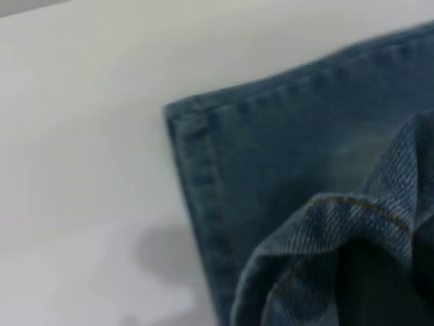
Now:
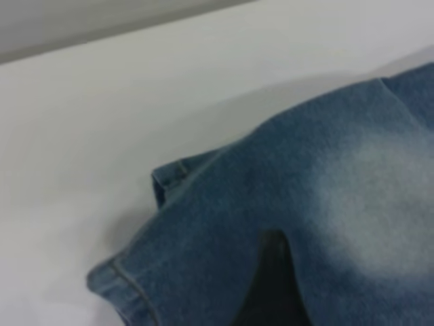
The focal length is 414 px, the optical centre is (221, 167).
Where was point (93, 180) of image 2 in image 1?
[105, 125]
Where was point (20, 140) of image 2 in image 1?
[36, 86]
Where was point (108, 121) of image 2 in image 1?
[121, 70]
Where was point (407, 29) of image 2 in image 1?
out of view
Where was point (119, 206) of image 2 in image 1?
[129, 151]
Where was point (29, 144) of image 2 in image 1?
[45, 90]
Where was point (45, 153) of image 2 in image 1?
[60, 99]
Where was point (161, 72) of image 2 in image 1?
[175, 23]
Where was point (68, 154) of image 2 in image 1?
[82, 100]
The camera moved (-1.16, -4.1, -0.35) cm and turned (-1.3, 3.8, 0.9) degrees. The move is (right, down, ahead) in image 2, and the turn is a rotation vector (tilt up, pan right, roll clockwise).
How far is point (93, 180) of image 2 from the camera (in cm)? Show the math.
Same point in image 1: (105, 125)
Lens distortion: small
Corrected for the turn = (105, 125) rotated by (1.3, -3.8, -0.9) degrees = (74, 117)
Disparity in y = 117 - 180 = -63 px
Pixels from centre = 117 - 167 = -50 px
Depth = (focal length * move down - pixels from centre * move ahead) / disparity = (414 * (-4.1) - (-50) * (-0.35)) / (-63) = (-1697.4 - 17.5) / (-63) = -1714.9 / (-63) = 27.2 cm
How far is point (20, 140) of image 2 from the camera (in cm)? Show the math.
Same point in image 1: (36, 86)
Lens distortion: small
Corrected for the turn = (36, 86) rotated by (1.3, -3.8, -0.9) degrees = (0, 77)
Disparity in y = 77 - 140 = -63 px
Pixels from centre = 77 - 167 = -90 px
Depth = (focal length * move down - pixels from centre * move ahead) / disparity = (414 * (-4.1) - (-90) * (-0.35)) / (-63) = (-1697.4 - 31.5) / (-63) = -1728.9 / (-63) = 27.4 cm
